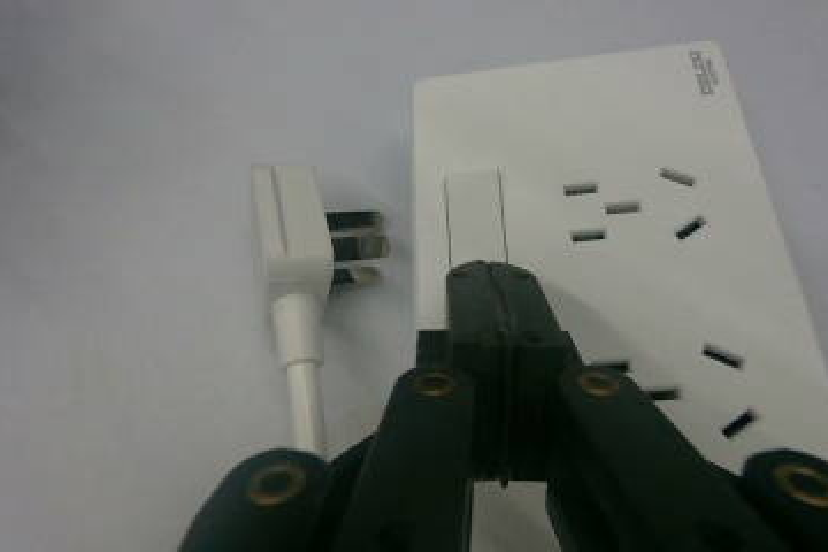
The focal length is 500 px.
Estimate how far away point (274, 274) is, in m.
0.12
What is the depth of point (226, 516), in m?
0.05
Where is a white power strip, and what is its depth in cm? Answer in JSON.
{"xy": [599, 231], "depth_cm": 11.8}
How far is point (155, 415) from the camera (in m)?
0.14
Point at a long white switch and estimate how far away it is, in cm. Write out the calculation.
Pixel: (474, 212)
Endpoints: (446, 221), (501, 217)
Span in the image = √((501 − 446)² + (221 − 217)²) = 55 px
Physical span ≈ 1.4 cm
Distance = focal length × physical span ÷ span in the image = 500 × 1.4 ÷ 55 = 12.7 cm
